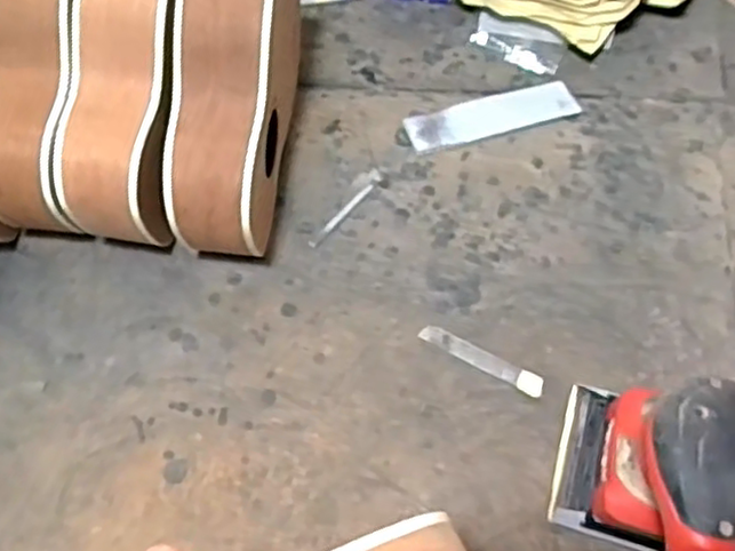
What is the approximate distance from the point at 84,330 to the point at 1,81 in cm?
19.8

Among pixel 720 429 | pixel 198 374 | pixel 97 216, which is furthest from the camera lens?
pixel 198 374

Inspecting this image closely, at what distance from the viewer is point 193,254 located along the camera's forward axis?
643 mm

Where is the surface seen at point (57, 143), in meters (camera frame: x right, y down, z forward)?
(-0.218, -0.093, 0.531)

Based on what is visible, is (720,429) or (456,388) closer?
(720,429)

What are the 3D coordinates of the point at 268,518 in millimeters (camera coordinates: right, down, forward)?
(-72, 176, 554)

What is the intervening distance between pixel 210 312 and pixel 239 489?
0.470 feet

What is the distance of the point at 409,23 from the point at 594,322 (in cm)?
33.3

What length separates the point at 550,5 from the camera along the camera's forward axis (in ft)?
2.340

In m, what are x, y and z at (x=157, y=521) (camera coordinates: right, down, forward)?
(-0.153, 0.179, 0.552)

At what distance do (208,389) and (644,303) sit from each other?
352 mm

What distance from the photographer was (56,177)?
1.747ft

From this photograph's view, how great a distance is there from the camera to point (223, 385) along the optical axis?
0.595m

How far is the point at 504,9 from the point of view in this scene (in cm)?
71.8

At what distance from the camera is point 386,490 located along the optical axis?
22.53 inches

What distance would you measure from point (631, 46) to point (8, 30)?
54.3 centimetres

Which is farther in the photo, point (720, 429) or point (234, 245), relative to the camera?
point (234, 245)

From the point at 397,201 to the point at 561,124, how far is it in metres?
0.166

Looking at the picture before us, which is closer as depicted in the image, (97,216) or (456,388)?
(97,216)

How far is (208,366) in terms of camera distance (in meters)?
0.602

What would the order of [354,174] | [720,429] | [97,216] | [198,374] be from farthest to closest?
[354,174] > [198,374] > [97,216] > [720,429]

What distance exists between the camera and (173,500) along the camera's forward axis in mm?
559

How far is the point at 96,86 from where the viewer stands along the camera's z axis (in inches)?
21.24
